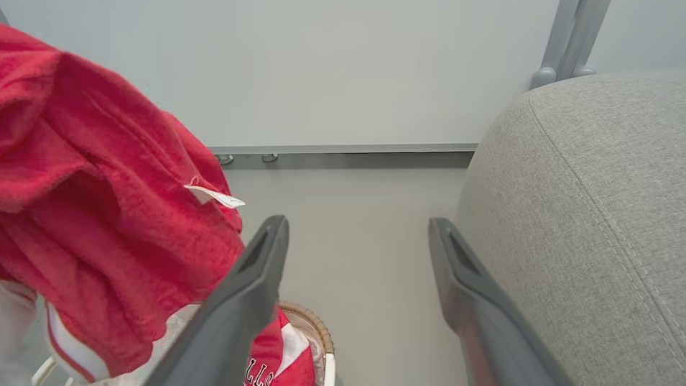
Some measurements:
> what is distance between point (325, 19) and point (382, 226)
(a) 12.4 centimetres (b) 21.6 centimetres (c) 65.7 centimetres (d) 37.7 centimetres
d
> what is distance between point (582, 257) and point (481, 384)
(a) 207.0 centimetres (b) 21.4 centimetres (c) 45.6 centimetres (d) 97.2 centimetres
b
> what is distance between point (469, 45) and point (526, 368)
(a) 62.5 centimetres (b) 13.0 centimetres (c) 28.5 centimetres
a
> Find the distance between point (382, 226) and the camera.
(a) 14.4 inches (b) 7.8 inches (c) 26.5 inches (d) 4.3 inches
c
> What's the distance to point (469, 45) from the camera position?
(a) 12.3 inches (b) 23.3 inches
b
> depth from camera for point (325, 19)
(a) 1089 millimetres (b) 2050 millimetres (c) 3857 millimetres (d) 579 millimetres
d
